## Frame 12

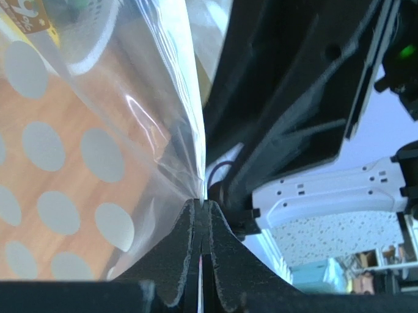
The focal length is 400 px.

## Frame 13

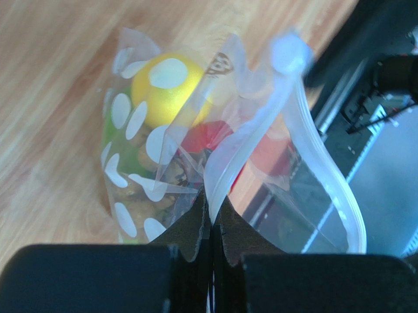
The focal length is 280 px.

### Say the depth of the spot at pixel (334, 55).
about 4.1 in

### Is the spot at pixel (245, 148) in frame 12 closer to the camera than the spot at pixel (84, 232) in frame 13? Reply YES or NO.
YES

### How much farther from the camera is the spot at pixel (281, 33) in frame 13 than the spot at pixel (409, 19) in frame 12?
4.4 in

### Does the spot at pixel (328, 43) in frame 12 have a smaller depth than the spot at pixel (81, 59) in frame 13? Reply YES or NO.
YES

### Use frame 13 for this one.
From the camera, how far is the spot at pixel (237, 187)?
about 15.5 in

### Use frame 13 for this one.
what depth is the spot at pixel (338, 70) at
about 4.3 in

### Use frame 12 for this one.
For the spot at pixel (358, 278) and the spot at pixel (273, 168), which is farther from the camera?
the spot at pixel (358, 278)

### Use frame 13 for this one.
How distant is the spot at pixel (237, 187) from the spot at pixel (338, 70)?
about 11.6 in

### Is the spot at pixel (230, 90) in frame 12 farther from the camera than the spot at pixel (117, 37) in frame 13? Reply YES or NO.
NO

